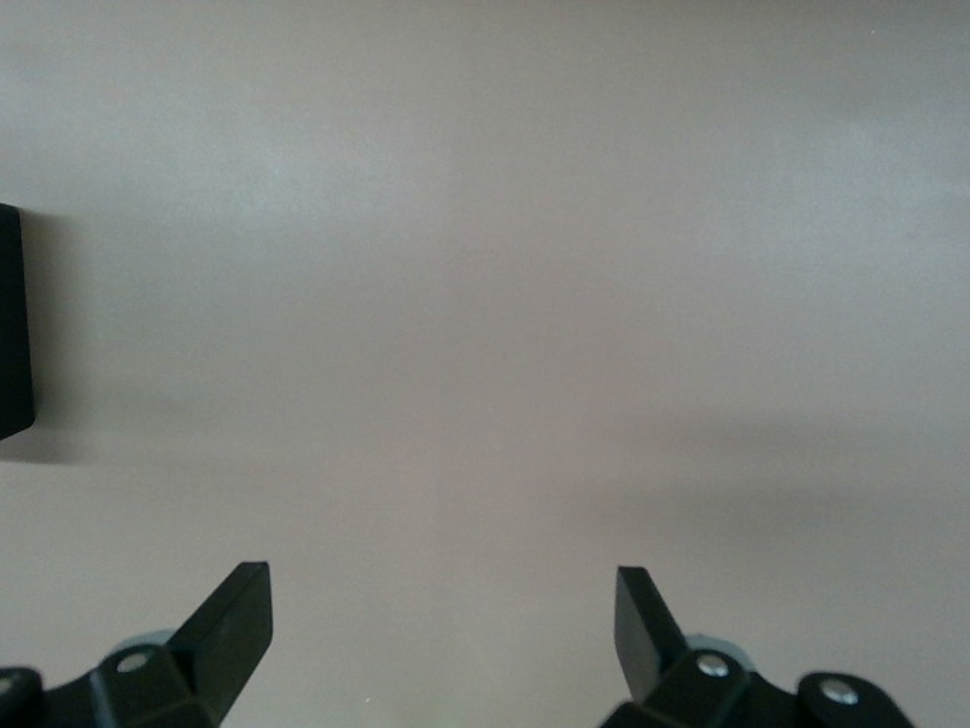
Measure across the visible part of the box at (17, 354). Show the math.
Actual size: about 21.7 cm
Opposite edges: (17, 210), (17, 433)
Size in the image = 433 - 210 = 223 px
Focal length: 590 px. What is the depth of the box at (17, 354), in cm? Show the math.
Depth = focal length * actual size / size in the image = 590 * 21.7 / 223 = 57.4 cm
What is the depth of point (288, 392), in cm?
58.3
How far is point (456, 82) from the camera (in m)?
0.53
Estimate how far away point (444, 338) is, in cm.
56.7
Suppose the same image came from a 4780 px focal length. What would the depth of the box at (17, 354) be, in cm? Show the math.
Depth = focal length * actual size / size in the image = 4780 * 21.7 / 223 = 465.1 cm
